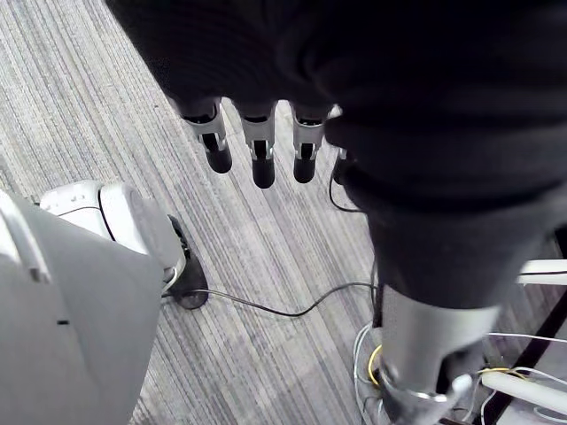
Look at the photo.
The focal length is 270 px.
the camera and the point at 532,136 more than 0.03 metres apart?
Yes
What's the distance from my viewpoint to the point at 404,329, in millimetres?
91 millimetres
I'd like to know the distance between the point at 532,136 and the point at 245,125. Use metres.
0.118 metres
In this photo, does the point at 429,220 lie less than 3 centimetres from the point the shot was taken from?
No
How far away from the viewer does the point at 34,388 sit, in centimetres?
8.5 centimetres
